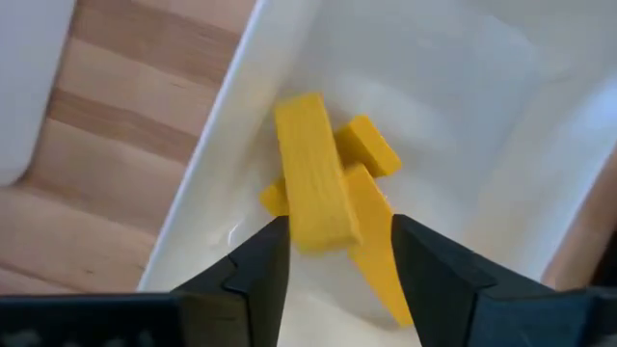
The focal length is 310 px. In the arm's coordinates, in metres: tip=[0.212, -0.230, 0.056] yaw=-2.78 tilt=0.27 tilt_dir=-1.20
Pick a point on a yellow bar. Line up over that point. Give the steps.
Yellow bar: at (313, 193)
Where the gripper would land: (344, 226)
Error right in the picture ≈ -0.011 m
Error up in the picture ≈ 0.011 m
Picture right, in the arm's axes = (cos(yaw), sin(yaw)) = (cos(-2.78), sin(-2.78)) = (-0.935, -0.354)
Picture up, in the arm's axes = (-sin(yaw), cos(yaw)) = (0.354, -0.935)
Move = error right × picture right + error up × picture up = -0.011 × (-0.935, -0.354) + 0.011 × (0.354, -0.935) = (0.014, -0.006) m
Target = tip + move = (0.212, -0.230) + (0.014, -0.006) = (0.226, -0.236) m
Distance to move = √(0.014² + (-0.006)²) = 0.015 m
Lined up to begin with (within 0.02 m)? 0.015 < 0.02, so yes
